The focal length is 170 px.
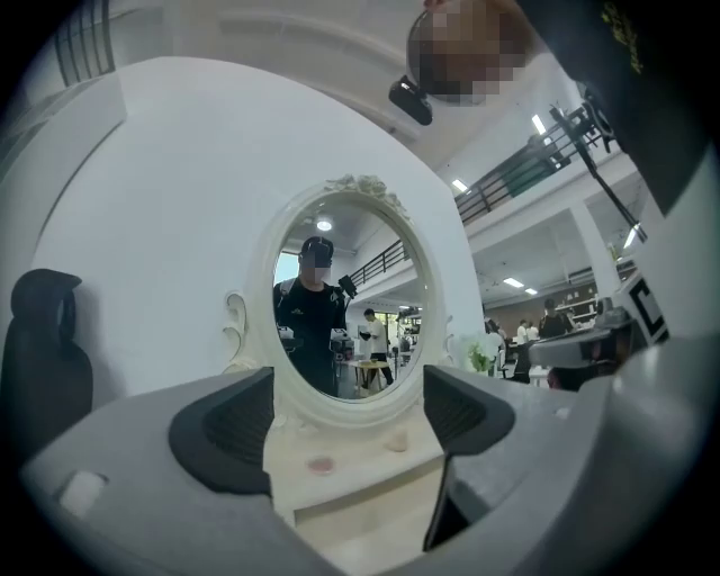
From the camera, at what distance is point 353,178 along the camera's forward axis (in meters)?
0.472

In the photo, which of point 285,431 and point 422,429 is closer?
point 285,431

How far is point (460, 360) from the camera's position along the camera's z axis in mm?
506

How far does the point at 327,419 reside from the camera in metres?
0.287

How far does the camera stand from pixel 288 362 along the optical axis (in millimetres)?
308

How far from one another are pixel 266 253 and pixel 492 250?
3371 millimetres

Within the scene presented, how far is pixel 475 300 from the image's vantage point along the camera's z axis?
2.356 ft

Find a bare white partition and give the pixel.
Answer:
[169,203]

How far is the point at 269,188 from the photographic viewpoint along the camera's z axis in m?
0.365

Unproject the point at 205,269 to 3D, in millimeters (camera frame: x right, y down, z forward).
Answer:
(-303, -33, 268)

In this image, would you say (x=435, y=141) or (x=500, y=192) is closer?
(x=500, y=192)

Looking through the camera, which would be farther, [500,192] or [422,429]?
[500,192]

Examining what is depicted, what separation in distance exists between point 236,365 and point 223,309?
104 mm

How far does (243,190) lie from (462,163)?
4.954 metres

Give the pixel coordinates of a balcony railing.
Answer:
(512, 179)

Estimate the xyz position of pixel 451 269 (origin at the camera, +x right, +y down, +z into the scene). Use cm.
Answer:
(39.2, -7.1, 66.0)

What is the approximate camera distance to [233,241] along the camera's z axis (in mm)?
303

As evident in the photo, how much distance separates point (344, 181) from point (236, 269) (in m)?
0.381

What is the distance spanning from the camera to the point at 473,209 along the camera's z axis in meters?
2.762
